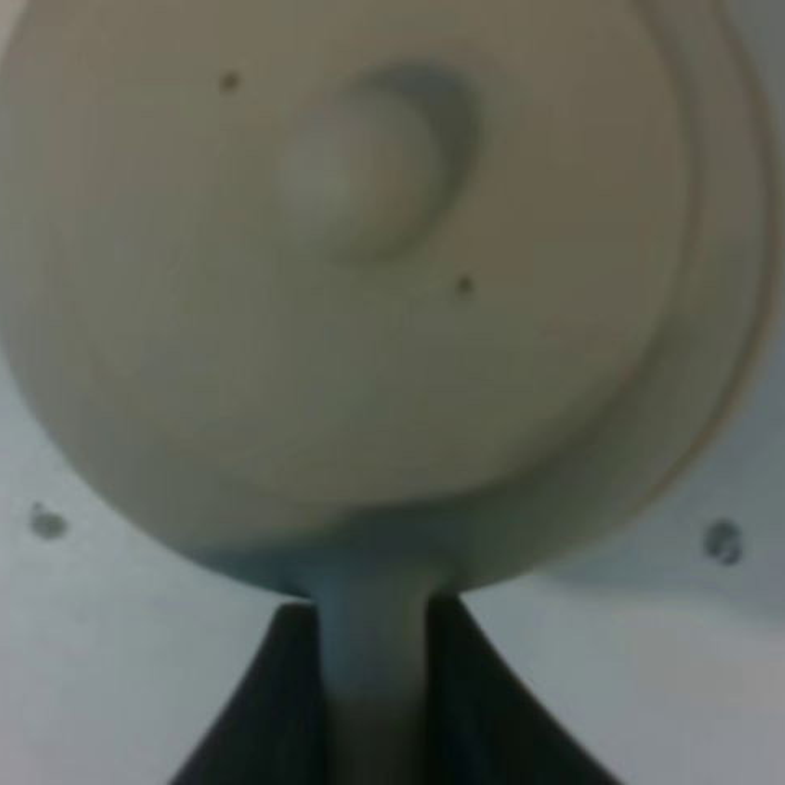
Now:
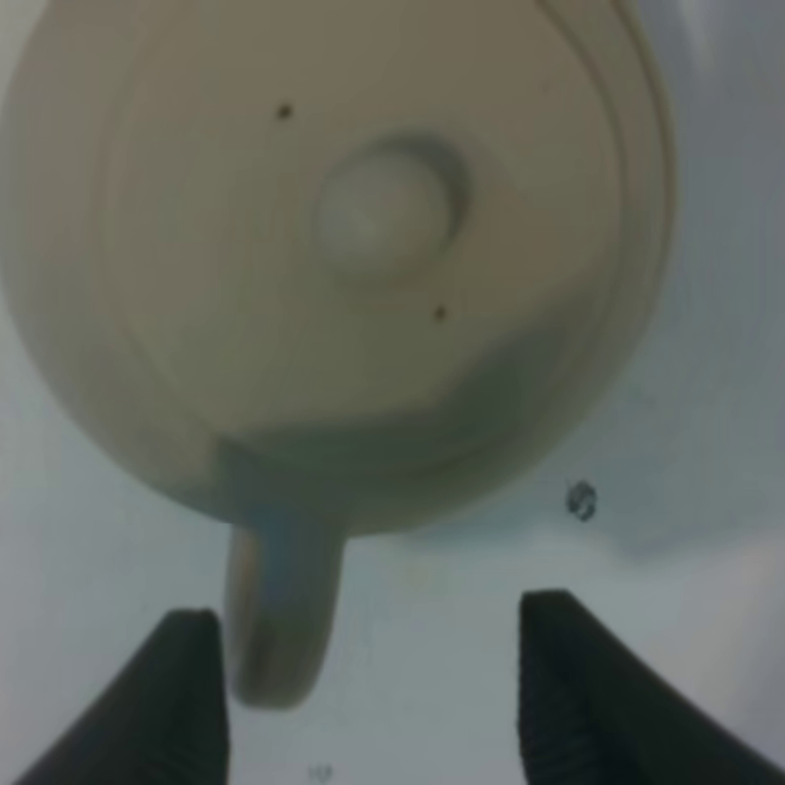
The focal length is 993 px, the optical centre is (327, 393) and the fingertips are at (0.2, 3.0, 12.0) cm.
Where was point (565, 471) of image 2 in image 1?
[700, 508]
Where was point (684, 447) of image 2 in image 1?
out of view
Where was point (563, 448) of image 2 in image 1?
[693, 483]
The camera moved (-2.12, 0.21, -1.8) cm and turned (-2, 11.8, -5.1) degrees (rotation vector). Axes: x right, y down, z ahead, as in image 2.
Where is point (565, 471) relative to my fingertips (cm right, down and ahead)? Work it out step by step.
Same point in image 1: (700, 508)
Lens distortion: small
Without the rotation = (700, 508) rotated by (2, -11.8, 5.1) degrees = (470, 490)
Shift in x = 470 - 565 = -95 px
Pixels from centre = 470 - 327 = 143 px
Depth = (focal length × move right - pixels from centre × move ahead) / shift = (993 × (-2.12) - 143 × (-1.8)) / (-95) = (-2105.16 - (-257.4)) / (-95) = -1847.76 / (-95) = 19.5 cm
Right of the camera = (x - centre x) × depth / focal length = (565 - 327) × 19.5 / 993 = 4.7 cm
Down from the camera = (y - centre y) × depth / focal length = (471 - 393) × 19.5 / 993 = 1.5 cm
From the fingertips = (right, down, depth) - fingertips = (4.7, 1.5, 19.5) - (0.2, 3.0, 12.0) = (4.5, -1.5, 7.5) cm
Is that point where the fingertips would close? no
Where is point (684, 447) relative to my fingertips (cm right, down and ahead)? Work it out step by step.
Same point in image 1: out of view, so can't triangulate
Depth by eye ≈ 19.1 cm
Right of the camera = (x - centre x) × depth / focal length = (684 - 327) × 19.1 / 993 = 6.9 cm
Down from the camera = (y - centre y) × depth / focal length = (447 - 393) × 19.1 / 993 = 1.0 cm
From the fingertips = (right, down, depth) - fingertips = (6.9, 1.0, 19.1) - (0.2, 3.0, 12.0) = (6.7, -2.0, 7.1) cm
Is that point where the fingertips would close? no
